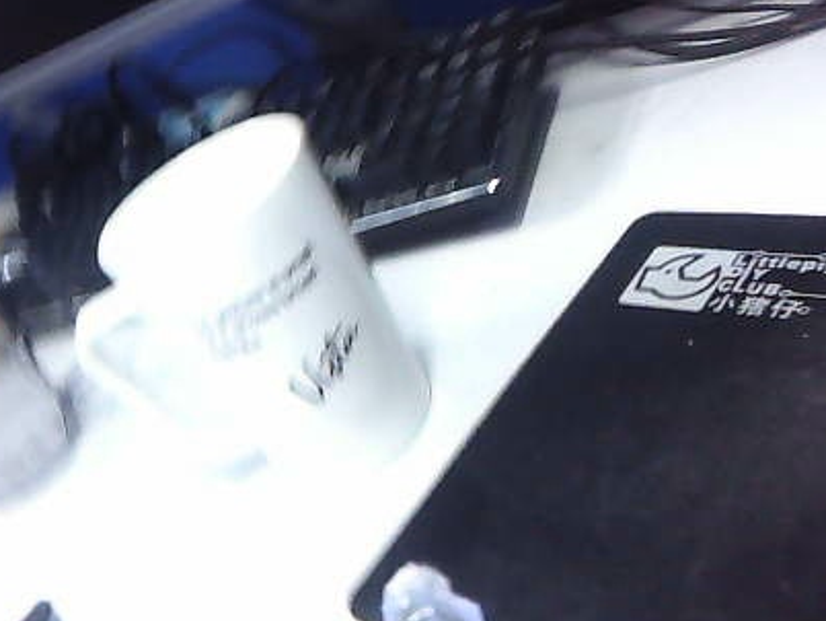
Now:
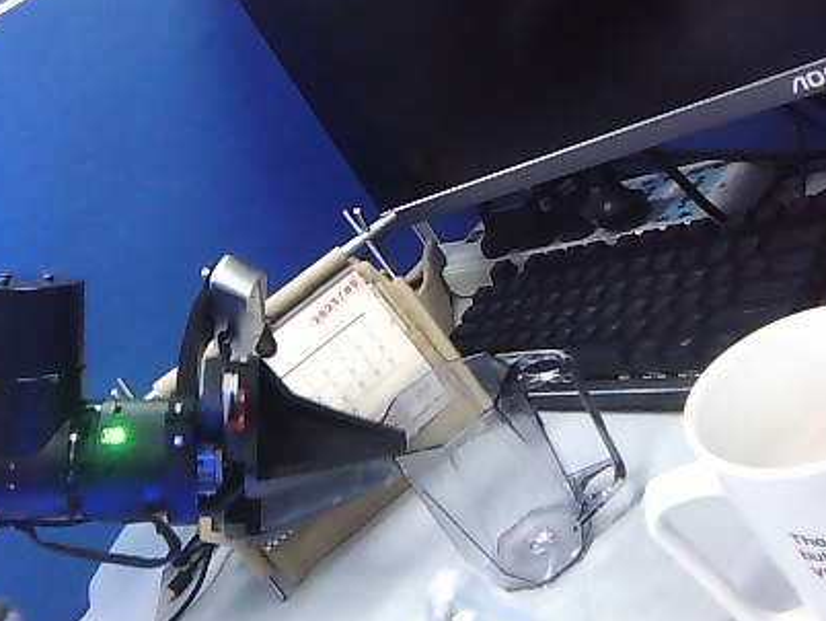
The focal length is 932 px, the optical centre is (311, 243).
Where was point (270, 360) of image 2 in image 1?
out of view
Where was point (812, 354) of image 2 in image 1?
[215, 178]
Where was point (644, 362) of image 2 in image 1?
hidden
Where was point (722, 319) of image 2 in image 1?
hidden
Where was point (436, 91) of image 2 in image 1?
out of view
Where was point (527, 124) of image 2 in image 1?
[12, 35]
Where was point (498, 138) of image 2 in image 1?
out of view
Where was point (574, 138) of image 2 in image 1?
[59, 48]
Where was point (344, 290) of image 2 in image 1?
out of view
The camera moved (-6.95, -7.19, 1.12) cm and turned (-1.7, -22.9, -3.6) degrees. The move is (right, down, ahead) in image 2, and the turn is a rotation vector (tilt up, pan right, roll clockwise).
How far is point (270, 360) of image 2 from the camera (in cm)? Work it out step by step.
Match in image 1: out of view, so can't triangulate
Depth ≈ 63.4 cm
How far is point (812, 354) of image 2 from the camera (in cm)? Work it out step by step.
Match in image 1: (215, 178)
Lens distortion: small
With the camera's turn undone = (215, 178) rotated by (1.7, 22.9, 3.6) degrees = (602, 153)
Shift in x = 602 − 812 = -210 px
Pixels from centre = 602 − 311 = 291 px
Depth = (focal length × move right − pixels from centre × move ahead) / shift = (932 × (-6.95) − 291 × 1.12) / (-210) = (-6477.4 − 325.92) / (-210) = -6803.32 / (-210) = 32.4 cm
